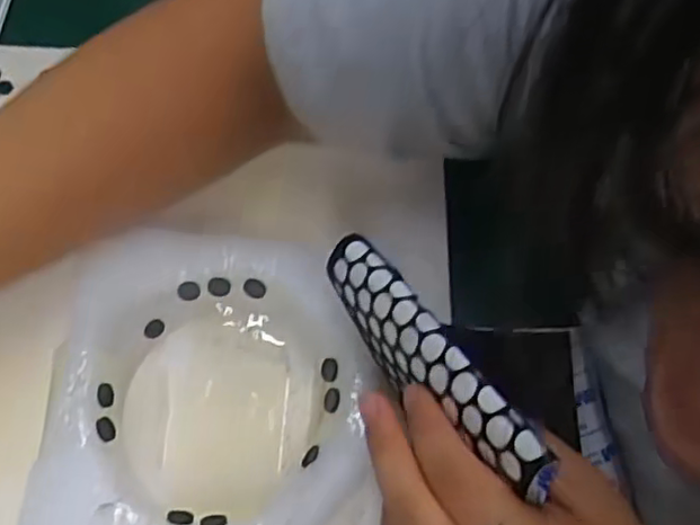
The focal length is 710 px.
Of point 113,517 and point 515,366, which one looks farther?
point 515,366

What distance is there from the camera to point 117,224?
323 mm

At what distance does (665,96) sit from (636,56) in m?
0.023

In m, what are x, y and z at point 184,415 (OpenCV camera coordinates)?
(-0.078, 0.071, 0.332)

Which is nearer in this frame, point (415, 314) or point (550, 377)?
point (415, 314)

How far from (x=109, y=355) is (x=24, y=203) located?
0.246 ft

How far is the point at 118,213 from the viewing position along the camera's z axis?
0.321 metres

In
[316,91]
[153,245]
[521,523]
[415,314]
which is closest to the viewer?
[521,523]

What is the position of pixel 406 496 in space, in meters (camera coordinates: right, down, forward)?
(0.018, 0.075, 0.226)

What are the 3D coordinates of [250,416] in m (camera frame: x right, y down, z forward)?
(-0.047, 0.072, 0.333)

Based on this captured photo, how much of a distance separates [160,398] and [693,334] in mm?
240

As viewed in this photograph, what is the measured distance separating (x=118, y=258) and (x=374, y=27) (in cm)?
15.1

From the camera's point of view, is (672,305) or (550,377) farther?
(550,377)

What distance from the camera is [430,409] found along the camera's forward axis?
0.240m

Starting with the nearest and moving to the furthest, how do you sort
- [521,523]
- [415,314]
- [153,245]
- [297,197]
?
1. [521,523]
2. [415,314]
3. [153,245]
4. [297,197]

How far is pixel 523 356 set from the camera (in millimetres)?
344

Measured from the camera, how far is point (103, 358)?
0.308 m

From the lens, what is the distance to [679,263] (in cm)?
30.7

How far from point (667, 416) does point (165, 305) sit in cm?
22.4

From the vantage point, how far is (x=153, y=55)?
0.295 metres

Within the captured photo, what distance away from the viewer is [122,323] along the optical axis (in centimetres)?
32.3

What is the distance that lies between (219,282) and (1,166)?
0.103 m

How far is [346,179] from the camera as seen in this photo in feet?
1.196
